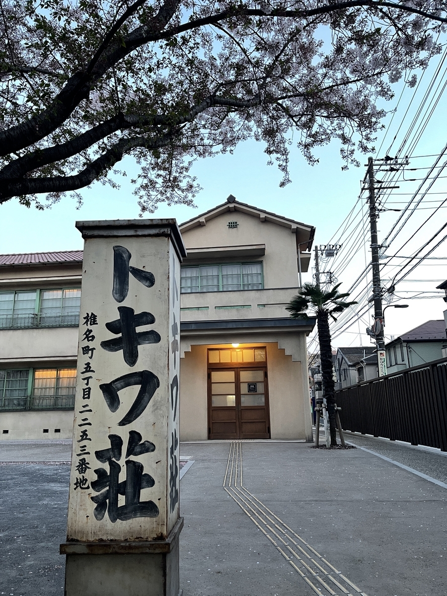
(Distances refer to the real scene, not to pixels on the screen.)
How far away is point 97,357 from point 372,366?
3861 cm

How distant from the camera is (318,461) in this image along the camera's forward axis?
389 inches

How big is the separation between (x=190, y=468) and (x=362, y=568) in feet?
19.7

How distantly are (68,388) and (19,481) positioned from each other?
11.2 metres

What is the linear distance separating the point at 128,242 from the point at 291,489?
523cm

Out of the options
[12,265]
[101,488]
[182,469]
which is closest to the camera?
[101,488]

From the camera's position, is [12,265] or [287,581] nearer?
[287,581]

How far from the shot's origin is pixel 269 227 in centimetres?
1712

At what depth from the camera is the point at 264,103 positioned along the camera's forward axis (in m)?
7.47

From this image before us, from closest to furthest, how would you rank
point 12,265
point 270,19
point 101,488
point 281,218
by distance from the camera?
point 101,488 → point 270,19 → point 281,218 → point 12,265

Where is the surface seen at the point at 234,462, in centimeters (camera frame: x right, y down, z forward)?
(24, 369, 1005)

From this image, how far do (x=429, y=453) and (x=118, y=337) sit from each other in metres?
9.53

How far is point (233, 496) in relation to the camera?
6625 mm

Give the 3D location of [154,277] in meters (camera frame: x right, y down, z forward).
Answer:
(-0.52, -0.15, 3.38)

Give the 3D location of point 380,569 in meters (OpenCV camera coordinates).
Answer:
(1.31, 2.26, 3.73)

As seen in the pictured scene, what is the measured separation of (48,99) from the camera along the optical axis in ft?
16.9

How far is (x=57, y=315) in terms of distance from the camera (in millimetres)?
19797

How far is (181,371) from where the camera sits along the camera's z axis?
16.3m

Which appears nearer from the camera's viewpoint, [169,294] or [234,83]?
[169,294]

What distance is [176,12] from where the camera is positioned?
19.7 feet

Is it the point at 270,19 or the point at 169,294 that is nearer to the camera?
the point at 169,294

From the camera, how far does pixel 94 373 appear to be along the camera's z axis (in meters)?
3.21

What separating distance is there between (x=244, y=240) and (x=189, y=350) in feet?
15.6
